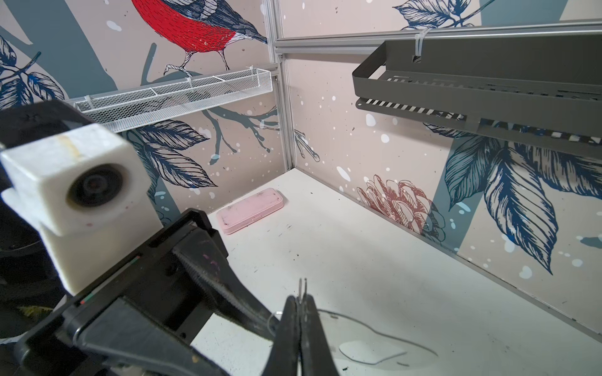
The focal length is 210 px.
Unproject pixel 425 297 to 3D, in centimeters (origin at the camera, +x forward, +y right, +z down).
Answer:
(43.7, 26.0, 21.6)

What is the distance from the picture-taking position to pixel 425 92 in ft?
0.98

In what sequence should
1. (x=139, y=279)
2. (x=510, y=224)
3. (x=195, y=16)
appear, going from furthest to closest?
(x=195, y=16), (x=510, y=224), (x=139, y=279)

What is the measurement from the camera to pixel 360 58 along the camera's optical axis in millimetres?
521

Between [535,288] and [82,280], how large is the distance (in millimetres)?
695

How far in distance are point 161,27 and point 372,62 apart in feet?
1.65

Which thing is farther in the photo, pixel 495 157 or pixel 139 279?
pixel 495 157

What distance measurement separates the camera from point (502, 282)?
0.46 m

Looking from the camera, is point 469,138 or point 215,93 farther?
point 215,93

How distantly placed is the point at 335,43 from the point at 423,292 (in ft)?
1.85

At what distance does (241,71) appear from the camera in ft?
2.09

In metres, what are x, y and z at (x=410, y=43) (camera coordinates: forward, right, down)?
(0.386, 0.203, -0.242)

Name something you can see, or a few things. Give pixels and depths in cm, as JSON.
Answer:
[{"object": "pink oblong case", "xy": [251, 210], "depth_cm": 65.5}, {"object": "thin plate", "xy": [342, 328], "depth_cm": 40.5}]

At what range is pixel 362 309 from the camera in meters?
0.43

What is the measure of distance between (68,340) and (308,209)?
0.59 metres

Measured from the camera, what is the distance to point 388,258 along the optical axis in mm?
515

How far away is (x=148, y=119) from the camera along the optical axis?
1.563ft

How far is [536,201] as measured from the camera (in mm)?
388
